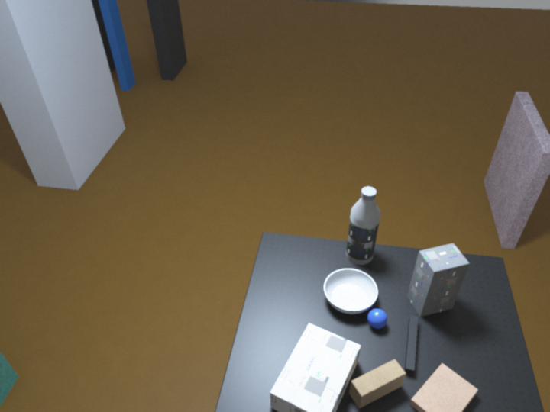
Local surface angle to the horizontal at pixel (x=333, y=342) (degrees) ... 0°
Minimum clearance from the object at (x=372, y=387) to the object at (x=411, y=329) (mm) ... 19 mm
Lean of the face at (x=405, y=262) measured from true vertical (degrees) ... 90°
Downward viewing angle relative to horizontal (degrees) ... 41°
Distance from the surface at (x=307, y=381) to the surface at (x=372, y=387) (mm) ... 112 mm
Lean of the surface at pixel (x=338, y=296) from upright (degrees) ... 90°
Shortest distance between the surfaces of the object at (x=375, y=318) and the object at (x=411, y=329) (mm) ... 44 mm
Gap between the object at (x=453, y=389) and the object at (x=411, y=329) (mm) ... 27 mm
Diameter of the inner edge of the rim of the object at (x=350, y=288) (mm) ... 107 mm
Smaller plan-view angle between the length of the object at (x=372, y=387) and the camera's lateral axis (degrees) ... 26°
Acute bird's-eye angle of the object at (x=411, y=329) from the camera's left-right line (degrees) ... 74°
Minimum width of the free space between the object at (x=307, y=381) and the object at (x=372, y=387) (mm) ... 8 mm
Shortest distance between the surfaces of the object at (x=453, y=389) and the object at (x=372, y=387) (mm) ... 29 mm
